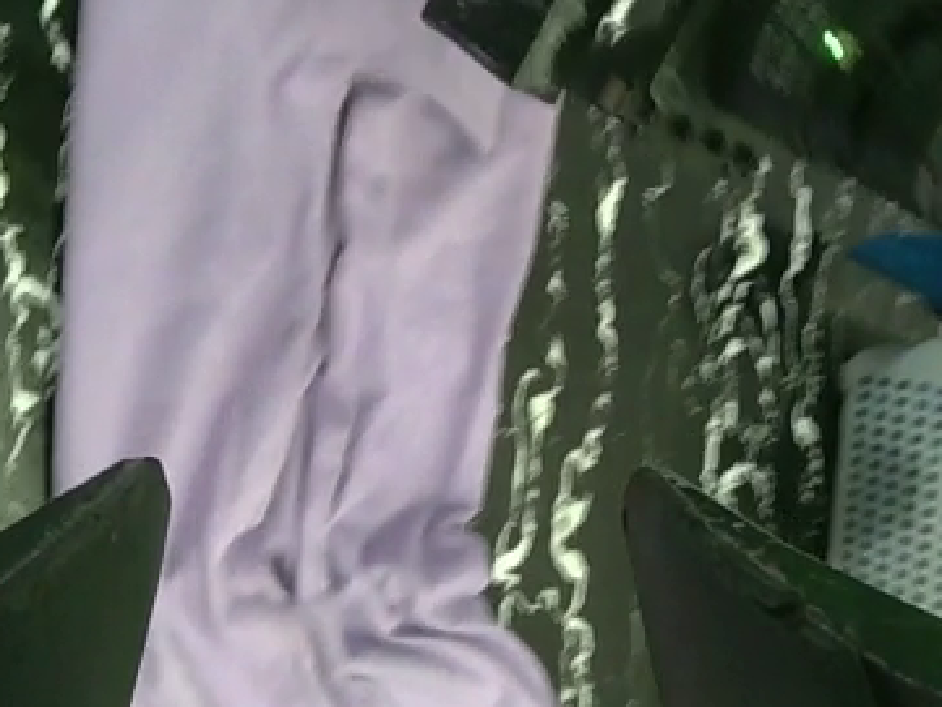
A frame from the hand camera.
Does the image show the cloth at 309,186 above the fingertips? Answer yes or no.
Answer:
Yes.
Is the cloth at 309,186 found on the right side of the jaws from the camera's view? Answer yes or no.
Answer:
No.
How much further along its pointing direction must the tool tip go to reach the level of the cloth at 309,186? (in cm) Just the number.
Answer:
22.6
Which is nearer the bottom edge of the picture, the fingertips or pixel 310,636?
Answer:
Pixel 310,636.
